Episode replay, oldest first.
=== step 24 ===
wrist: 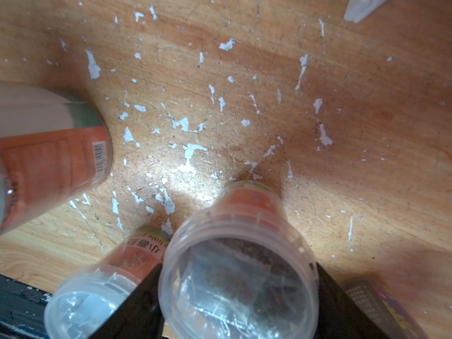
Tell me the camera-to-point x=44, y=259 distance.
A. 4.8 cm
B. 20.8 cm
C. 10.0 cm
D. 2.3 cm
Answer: B
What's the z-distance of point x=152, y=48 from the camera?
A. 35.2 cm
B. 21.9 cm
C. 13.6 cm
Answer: C
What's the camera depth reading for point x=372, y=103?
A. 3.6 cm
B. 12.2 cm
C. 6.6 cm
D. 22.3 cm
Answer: B
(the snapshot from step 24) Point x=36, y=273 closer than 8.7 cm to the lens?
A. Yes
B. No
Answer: B
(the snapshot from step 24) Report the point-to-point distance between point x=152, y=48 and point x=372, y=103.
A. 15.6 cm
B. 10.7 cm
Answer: A
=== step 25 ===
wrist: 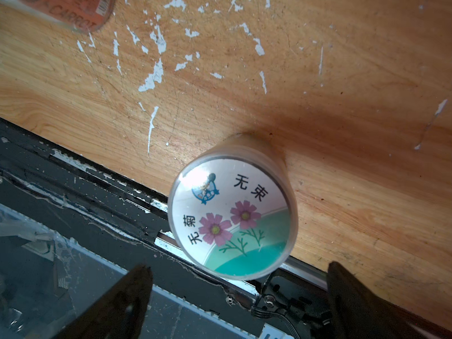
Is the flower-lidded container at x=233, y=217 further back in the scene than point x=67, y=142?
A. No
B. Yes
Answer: A
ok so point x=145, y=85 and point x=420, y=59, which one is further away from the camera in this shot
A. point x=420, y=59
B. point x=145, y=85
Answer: B
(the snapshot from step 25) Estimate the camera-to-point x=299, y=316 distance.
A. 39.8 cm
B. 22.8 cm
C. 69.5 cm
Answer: B
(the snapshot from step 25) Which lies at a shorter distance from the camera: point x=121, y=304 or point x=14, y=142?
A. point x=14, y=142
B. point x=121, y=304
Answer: B
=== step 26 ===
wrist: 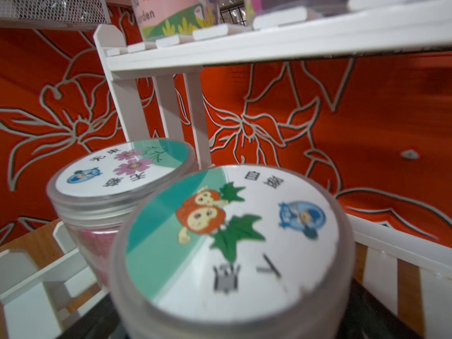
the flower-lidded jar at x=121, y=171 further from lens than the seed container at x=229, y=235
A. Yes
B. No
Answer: A
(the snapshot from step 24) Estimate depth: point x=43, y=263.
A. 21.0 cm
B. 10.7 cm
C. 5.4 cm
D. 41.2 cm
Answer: A
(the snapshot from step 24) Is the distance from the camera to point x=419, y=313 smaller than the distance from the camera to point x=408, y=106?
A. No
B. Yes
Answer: A
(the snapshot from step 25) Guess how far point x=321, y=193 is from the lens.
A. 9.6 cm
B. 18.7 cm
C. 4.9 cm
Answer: B
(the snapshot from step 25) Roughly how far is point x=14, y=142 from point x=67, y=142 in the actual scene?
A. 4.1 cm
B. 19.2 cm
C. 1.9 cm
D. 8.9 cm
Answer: D
